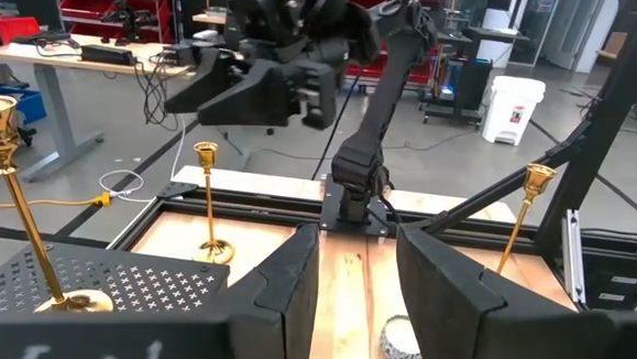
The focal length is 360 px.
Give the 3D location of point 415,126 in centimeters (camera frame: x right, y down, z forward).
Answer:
(102.6, -56.4, 374.5)

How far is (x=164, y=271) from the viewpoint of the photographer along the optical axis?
36.8 centimetres

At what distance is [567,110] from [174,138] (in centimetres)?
479.1

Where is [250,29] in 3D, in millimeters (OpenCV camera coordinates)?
(-63, -139, 330)

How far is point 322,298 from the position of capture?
530mm

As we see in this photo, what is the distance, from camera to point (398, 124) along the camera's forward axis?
373.7 centimetres

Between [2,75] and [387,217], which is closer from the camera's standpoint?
[387,217]

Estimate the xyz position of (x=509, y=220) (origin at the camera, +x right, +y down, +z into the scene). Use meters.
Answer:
(0.401, 0.086, 0.731)

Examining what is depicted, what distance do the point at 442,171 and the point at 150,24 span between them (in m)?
2.500

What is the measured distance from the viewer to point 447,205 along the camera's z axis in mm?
781

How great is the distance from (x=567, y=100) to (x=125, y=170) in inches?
222.28

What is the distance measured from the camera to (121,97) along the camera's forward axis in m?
3.771

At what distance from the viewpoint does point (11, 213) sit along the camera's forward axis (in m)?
1.980

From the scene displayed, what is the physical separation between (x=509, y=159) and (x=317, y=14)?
10.992 ft

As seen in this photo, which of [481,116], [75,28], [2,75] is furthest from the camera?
[75,28]

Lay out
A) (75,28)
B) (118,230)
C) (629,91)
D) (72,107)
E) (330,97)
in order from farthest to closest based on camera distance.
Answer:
(75,28) → (72,107) → (118,230) → (629,91) → (330,97)

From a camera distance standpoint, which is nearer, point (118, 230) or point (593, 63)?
point (118, 230)

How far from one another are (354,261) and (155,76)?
1.743 metres

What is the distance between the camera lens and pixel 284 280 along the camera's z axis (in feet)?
0.228

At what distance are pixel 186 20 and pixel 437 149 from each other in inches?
146.85

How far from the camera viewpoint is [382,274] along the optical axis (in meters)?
0.583

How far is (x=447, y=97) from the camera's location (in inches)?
155.16

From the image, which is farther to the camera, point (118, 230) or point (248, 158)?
point (248, 158)
